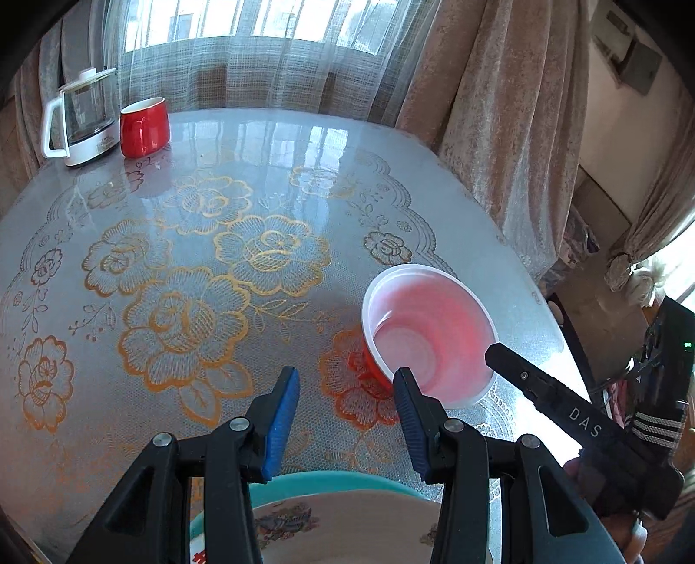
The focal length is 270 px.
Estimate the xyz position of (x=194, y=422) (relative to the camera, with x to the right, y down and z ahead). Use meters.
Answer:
(-0.102, 0.081, 0.147)

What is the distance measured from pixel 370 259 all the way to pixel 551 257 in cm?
134.2

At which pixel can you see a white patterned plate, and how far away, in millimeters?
(347, 529), 99 millimeters

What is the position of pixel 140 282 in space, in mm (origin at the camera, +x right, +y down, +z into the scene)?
(-185, -19, 188)

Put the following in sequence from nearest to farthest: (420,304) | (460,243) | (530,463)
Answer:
1. (530,463)
2. (420,304)
3. (460,243)

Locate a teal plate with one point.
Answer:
[304,482]

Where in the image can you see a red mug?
[144,127]

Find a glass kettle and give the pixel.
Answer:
(82, 126)

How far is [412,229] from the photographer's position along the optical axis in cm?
33.0

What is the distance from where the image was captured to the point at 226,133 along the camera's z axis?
37.4 centimetres

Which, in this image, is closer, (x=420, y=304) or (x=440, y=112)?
(x=420, y=304)

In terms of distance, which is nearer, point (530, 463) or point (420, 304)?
point (530, 463)

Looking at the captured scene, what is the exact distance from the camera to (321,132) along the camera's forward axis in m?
0.453

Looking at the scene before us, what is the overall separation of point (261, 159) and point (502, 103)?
72.2 centimetres

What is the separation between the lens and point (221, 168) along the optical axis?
1.010ft

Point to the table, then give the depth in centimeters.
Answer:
(243,165), 32.2 centimeters

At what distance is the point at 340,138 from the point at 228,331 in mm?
442

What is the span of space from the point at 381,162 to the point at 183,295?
0.396m

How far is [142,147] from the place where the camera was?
26.8cm

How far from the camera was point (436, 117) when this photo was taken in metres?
0.670

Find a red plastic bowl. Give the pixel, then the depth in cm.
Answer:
(428, 332), 23.1 cm

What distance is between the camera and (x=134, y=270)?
0.627 feet

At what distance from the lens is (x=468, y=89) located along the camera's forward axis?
53.5 centimetres
